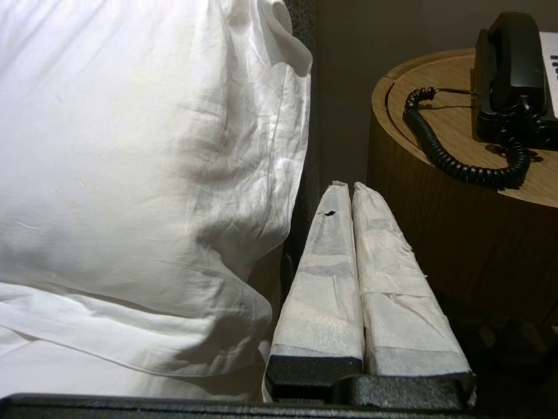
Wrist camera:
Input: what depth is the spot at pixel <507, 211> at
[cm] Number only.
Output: 31.0
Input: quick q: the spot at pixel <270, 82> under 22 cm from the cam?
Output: No.
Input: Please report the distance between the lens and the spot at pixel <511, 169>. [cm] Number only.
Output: 30.8
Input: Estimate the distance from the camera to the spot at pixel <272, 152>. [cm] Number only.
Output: 40.9
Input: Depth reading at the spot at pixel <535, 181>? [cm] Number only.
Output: 32.6
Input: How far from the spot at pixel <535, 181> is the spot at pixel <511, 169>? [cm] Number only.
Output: 4.1
